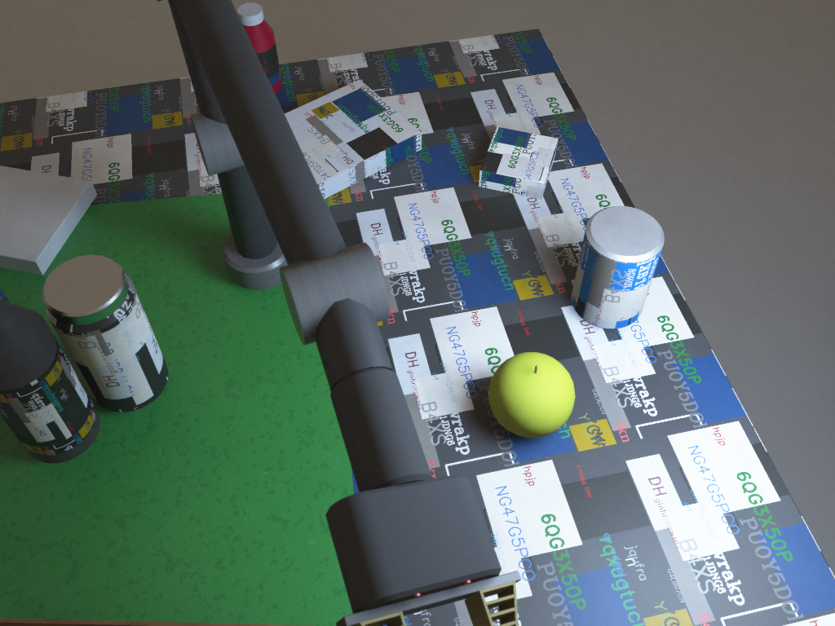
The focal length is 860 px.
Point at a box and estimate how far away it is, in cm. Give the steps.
Position in the image: (518, 162)
Opposite edges: (485, 155), (551, 169)
Size in pixels = sqrt((551 - 485)^2 + (169 - 155)^2) = 67 px
True size ≈ 7.8 cm
Depth = focal length * true size / size in pixels = 860 * 7.8 / 67 = 100.1 cm
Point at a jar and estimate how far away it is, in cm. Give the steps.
Position in the image: (105, 332)
Opposite edges: (68, 354), (144, 312)
Size in pixels = sqrt((144 - 68)^2 + (354 - 312)^2) = 87 px
True size ≈ 7.3 cm
Depth = focal length * true size / size in pixels = 860 * 7.3 / 87 = 72.2 cm
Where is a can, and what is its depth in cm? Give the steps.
Position in the image: (616, 266)
Opposite edges: (604, 328), (630, 207)
Size in pixels = sqrt((630 - 604)^2 + (328 - 207)^2) = 124 px
True size ≈ 12.5 cm
Depth = focal length * true size / size in pixels = 860 * 12.5 / 124 = 86.7 cm
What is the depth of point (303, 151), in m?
1.01
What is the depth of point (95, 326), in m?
0.71
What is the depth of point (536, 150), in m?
1.01
